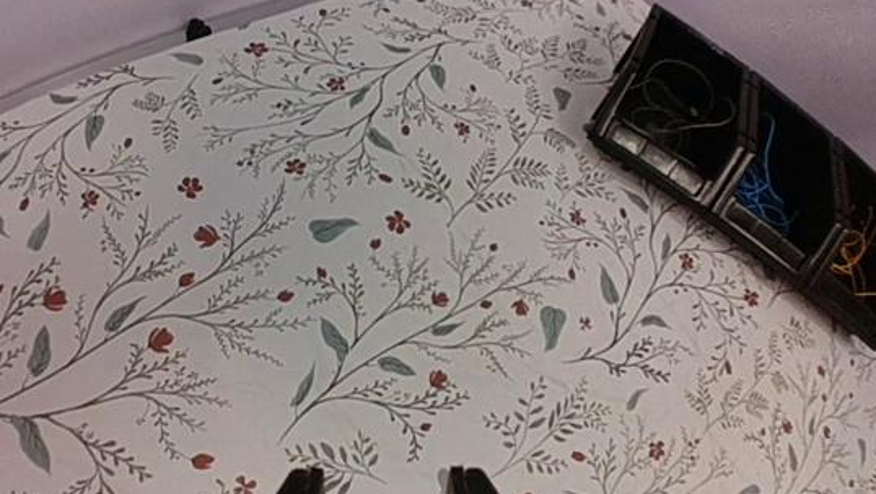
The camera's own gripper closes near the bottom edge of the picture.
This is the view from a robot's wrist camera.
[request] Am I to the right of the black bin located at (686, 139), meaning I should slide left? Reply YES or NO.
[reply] NO
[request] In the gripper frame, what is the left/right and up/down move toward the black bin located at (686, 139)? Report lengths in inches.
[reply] It's 10.2 inches to the right and 1.7 inches down.
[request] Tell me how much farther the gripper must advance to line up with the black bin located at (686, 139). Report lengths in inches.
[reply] Estimated 14.0 inches.
